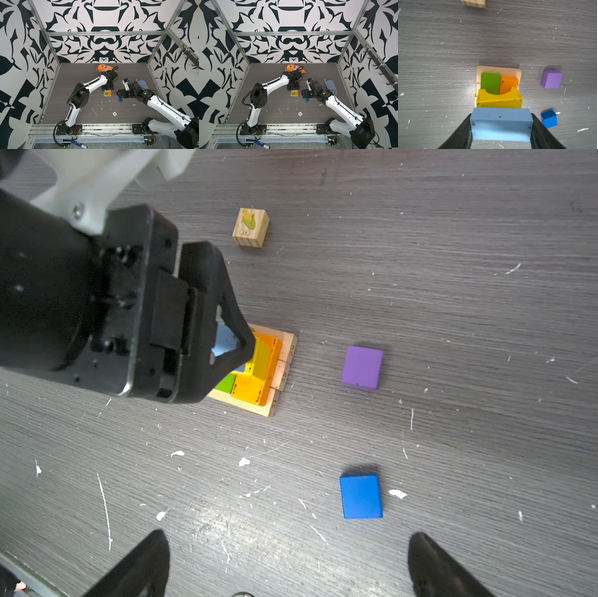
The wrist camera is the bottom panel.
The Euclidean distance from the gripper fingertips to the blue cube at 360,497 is 14 cm.
